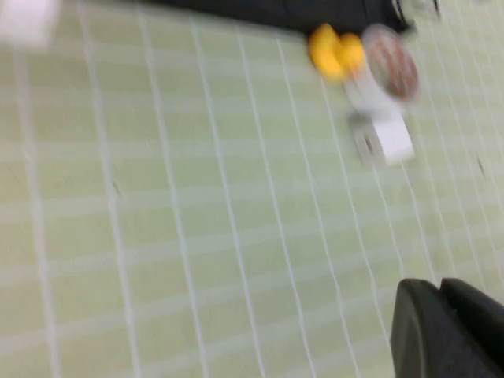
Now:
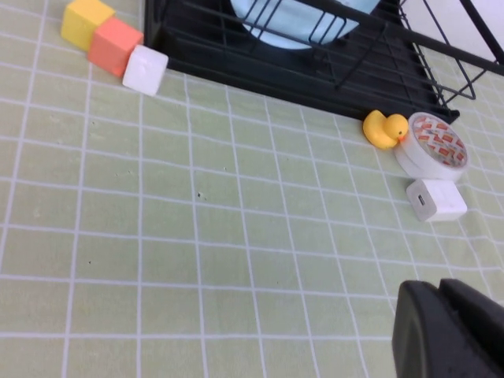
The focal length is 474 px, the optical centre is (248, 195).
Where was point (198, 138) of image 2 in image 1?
[107, 96]
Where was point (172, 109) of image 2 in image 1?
[64, 51]
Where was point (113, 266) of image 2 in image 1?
[17, 321]
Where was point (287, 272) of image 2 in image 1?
[230, 269]
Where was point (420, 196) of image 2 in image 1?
[367, 140]
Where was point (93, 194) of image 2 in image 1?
out of view
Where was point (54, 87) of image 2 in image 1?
out of view
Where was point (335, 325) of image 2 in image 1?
[282, 319]
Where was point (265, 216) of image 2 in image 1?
[202, 200]
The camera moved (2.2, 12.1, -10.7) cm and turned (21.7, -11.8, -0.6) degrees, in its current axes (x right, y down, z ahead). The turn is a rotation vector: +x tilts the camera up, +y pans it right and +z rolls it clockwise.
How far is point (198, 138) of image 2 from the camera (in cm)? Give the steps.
In image 1: (107, 96)
Lens distortion: small
Corrected for the turn = (107, 96) rotated by (-21.7, 11.8, 0.6) degrees = (210, 278)
Shift in y = 278 − 138 = 140 px
Pixels from centre = 278 − 195 = 83 px
Depth = (focal length × move down − pixels from centre × move ahead) ÷ shift = (474 × 12.1 − 83 × (-10.7)) ÷ 140 = (5735.4 − (-888.1)) ÷ 140 = 6623.5 ÷ 140 = 47.3 cm
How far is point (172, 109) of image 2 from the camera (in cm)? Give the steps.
In image 1: (64, 51)
Lens distortion: small
Corrected for the turn = (64, 51) rotated by (-21.7, 11.8, 0.6) degrees = (176, 237)
Shift in y = 237 − 109 = 128 px
Pixels from centre = 237 − 195 = 42 px
Depth = (focal length × move down − pixels from centre × move ahead) ÷ shift = (474 × 12.1 − 42 × (-10.7)) ÷ 128 = (5735.4 − (-449.4)) ÷ 128 = 6184.8 ÷ 128 = 48.3 cm
